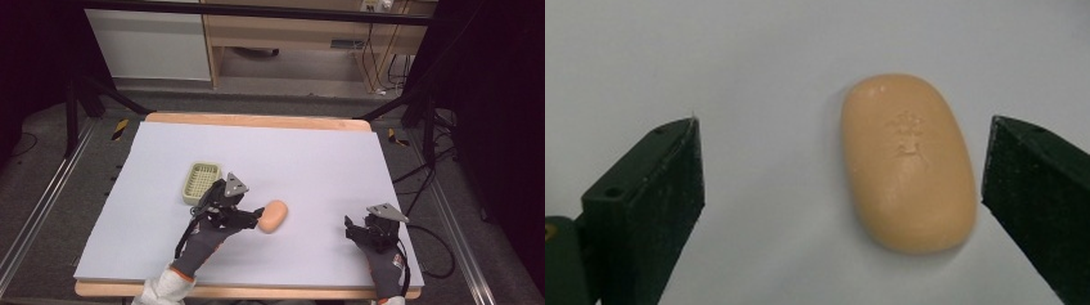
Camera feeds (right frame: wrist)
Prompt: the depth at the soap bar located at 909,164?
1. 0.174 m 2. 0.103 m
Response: 1

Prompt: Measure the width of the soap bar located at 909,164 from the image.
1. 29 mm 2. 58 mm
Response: 2

